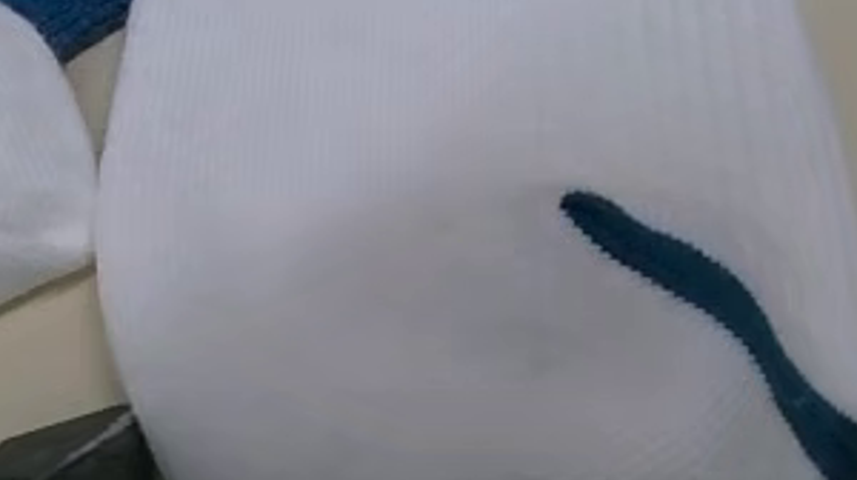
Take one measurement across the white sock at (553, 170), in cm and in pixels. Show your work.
Physical size ≈ 7.7 cm
Edges: (107, 170), (844, 170)
Apparent size = 844 - 107 = 737 px
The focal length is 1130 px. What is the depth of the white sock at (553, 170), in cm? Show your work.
Depth = focal length × physical size / apparent size = 1130 × 7.7 / 737 = 11.8 cm
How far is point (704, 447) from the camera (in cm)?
9.7
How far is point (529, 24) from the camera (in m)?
0.12
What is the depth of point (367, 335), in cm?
9.9
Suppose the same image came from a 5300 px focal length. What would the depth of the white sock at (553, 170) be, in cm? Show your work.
Depth = focal length × physical size / apparent size = 5300 × 7.7 / 737 = 55.4 cm
